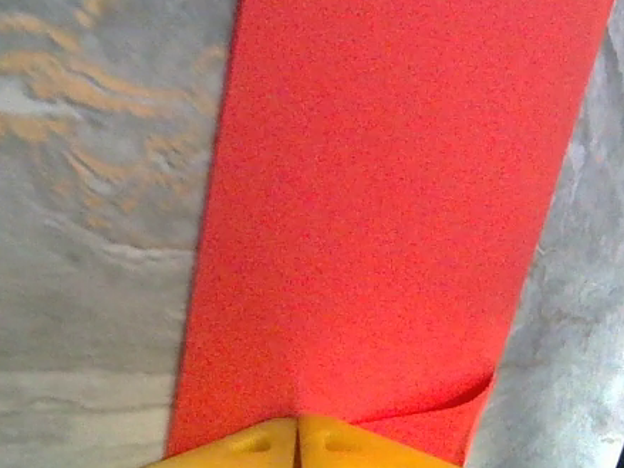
In terms of depth, which comes first from the camera: the spot at <586, 434> or the spot at <306, 269>?
=> spot at <306, 269>
How far into the scene is the spot at <483, 22>, counting from the camera? In millimeters, please. Just the number.
=> 100
Can you tell how far the spot at <245, 208> is from the camera? In millimeters, please. Just the number.
=> 72
the camera and the spot at <165, 322> less than 40 mm apart?
=> Nope.
the depth at the spot at <47, 162>? In millimeters, please. Just the number.
=> 53
Any idea how far the spot at <165, 322> is from the spot at <306, 269>? In millimeters, please. Just the number.
=> 23
